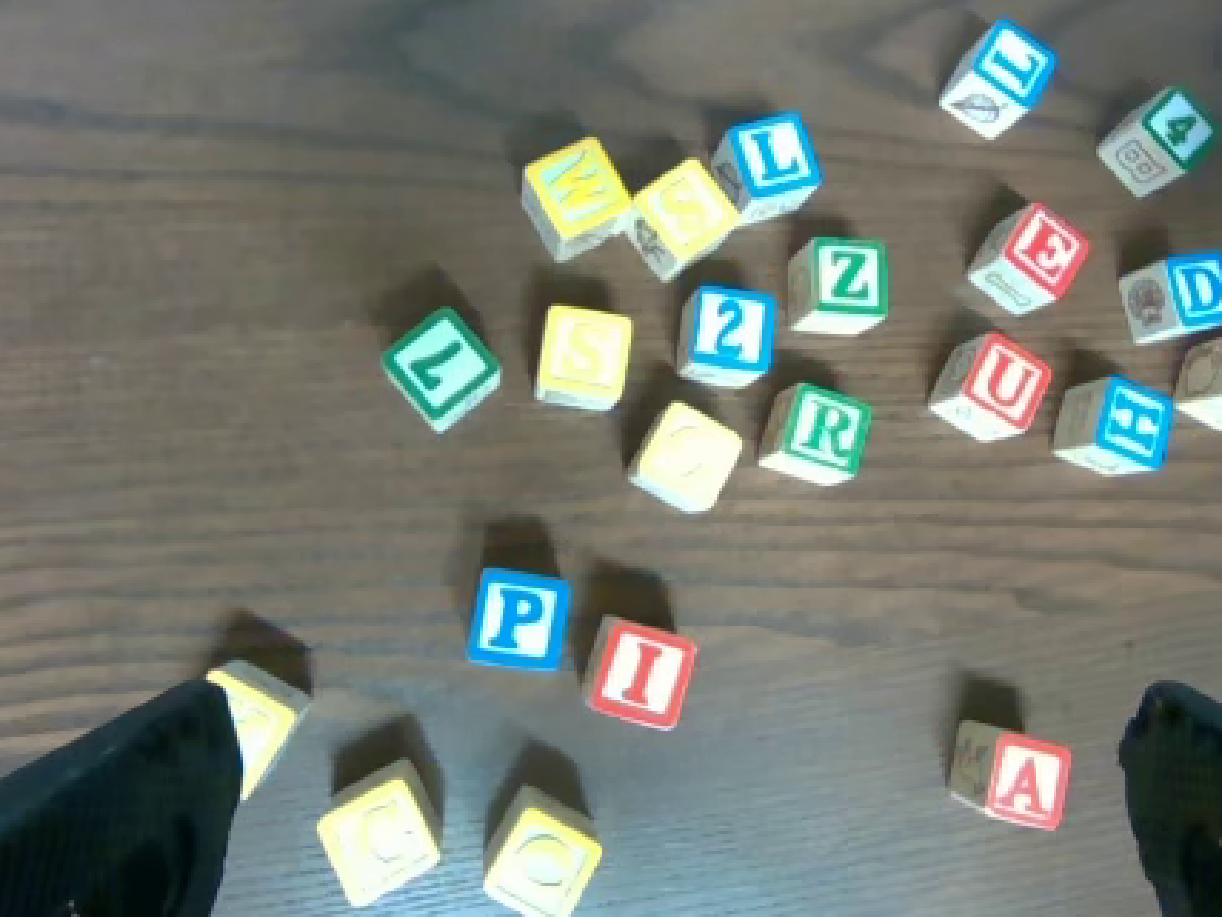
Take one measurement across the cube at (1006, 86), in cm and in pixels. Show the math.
Real size ≈ 3.5 cm
Edge pixels: (966, 54), (1033, 108)
Size in pixels = √((1033 - 966)² + (108 - 54)²) = 86 px
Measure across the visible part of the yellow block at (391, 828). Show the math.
Real size ≈ 3.2 cm
Edge pixels: (331, 858), (428, 810)
Size in pixels = √((428 - 331)² + (858 - 810)²) = 108 px
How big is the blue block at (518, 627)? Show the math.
Real size ≈ 3.0 cm
Edge pixels: (512, 667), (527, 576)
Size in pixels = √((527 - 512)² + (667 - 576)²) = 92 px
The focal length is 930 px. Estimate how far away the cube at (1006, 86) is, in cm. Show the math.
Distance = focal length × real size / size in pixels = 930 × 3.5 / 86 = 37.8 cm
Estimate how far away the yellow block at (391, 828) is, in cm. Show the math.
Distance = focal length × real size / size in pixels = 930 × 3.2 / 108 = 27.6 cm
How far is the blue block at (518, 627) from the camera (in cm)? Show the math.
Distance = focal length × real size / size in pixels = 930 × 3.0 / 92 = 30.3 cm
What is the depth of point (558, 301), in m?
0.360
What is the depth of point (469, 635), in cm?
33.5
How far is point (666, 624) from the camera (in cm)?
34.9
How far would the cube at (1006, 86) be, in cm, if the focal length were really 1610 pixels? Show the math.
Distance = focal length × real size / size in pixels = 1610 × 3.5 / 86 = 65.5 cm
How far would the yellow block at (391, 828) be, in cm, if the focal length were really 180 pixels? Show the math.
Distance = focal length × real size / size in pixels = 180 × 3.2 / 108 = 5.3 cm
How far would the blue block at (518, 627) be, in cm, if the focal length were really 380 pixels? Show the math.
Distance = focal length × real size / size in pixels = 380 × 3.0 / 92 = 12.4 cm
